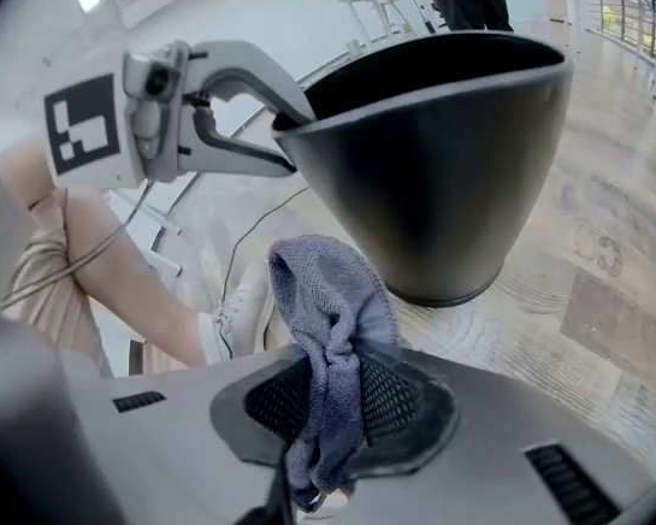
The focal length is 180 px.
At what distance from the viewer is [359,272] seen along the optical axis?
0.10m

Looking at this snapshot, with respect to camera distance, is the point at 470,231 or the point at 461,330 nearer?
the point at 470,231

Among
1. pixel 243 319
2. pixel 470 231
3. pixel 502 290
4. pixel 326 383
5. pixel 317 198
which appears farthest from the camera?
pixel 317 198

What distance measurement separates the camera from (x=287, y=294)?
0.11m

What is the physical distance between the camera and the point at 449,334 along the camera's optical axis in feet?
0.68

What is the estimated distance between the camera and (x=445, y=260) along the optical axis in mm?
138

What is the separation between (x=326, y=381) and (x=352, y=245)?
28.9cm

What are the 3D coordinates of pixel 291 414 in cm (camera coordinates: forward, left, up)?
(7.7, 1.9, -7.7)

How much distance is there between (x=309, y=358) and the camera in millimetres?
92

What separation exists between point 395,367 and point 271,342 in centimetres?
33.7

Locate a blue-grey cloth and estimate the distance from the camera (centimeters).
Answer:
(331, 358), 8.9 centimeters

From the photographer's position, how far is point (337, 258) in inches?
3.86

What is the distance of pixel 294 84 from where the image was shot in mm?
99

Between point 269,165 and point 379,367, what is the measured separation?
6.15 inches

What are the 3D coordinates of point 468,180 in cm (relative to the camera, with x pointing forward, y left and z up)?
(7.4, -7.3, 4.3)

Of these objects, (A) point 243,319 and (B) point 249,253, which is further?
(B) point 249,253

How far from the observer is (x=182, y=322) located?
24.2 centimetres

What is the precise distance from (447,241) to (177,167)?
0.702 ft

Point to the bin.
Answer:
(437, 165)
